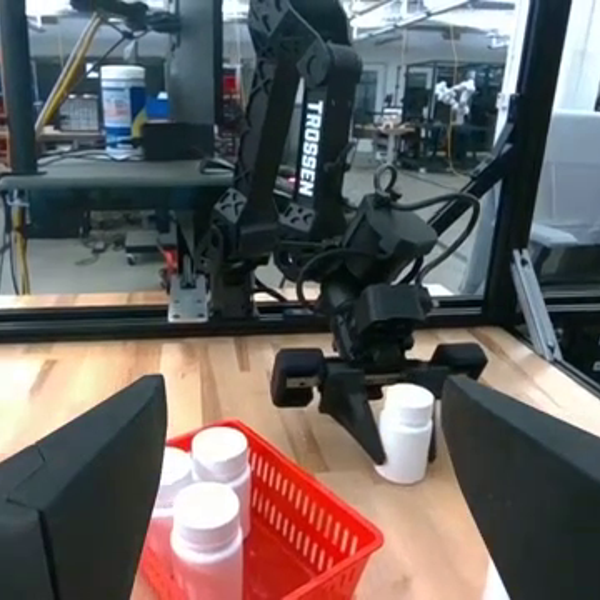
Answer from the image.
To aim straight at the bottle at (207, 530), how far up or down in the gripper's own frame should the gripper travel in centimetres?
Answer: down: 14.8
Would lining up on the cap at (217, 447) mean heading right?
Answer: No.
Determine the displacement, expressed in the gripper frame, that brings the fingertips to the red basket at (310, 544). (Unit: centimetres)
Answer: right: 2.2; down: 19.9; forward: 16.8
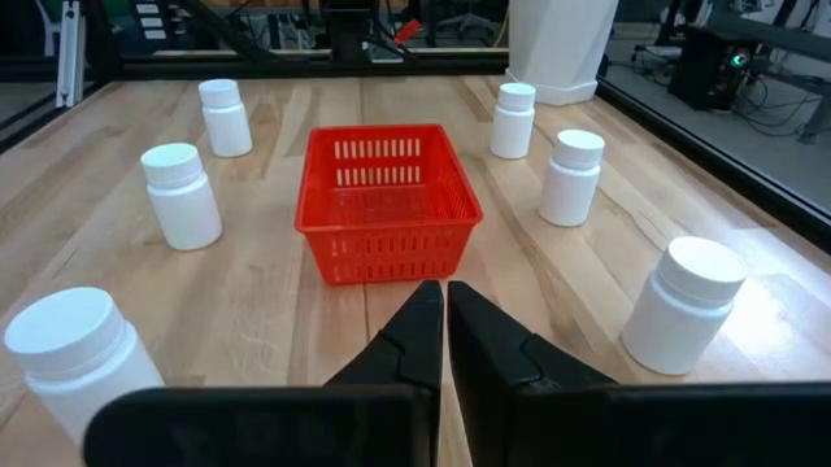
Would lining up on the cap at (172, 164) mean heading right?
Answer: No.
